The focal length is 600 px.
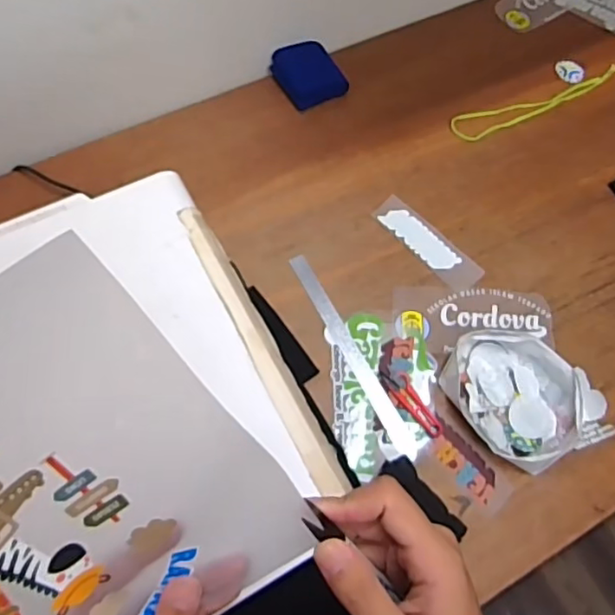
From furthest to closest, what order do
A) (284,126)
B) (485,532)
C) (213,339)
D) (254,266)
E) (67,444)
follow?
(284,126), (254,266), (485,532), (213,339), (67,444)

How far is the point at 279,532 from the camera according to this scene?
307 millimetres

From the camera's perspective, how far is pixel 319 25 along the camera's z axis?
1071mm

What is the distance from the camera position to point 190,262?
0.738 metres

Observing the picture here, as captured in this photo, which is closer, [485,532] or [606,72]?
[485,532]

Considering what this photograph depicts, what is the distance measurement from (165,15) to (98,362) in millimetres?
890

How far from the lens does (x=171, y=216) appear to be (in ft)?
2.510

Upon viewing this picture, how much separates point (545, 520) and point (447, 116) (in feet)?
2.251

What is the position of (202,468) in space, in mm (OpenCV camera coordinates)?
(-48, 73, 285)

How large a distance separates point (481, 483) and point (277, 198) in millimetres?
542

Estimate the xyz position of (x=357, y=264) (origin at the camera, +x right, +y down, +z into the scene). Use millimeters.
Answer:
(81, -73, 953)

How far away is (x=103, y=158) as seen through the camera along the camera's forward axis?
102.5cm

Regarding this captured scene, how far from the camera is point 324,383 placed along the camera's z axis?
2.864 ft

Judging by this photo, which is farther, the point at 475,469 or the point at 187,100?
the point at 187,100

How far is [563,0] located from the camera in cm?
121.7

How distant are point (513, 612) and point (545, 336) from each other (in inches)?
35.11

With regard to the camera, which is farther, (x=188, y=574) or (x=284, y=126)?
(x=284, y=126)

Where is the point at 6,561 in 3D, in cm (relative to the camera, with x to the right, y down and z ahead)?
(-12.6, 10.5, 26.4)

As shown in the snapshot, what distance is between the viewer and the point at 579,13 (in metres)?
1.200

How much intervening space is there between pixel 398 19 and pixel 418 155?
29.5 cm

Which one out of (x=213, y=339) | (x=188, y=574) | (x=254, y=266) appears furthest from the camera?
(x=254, y=266)

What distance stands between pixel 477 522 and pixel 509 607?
82.8cm

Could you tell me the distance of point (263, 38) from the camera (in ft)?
3.456
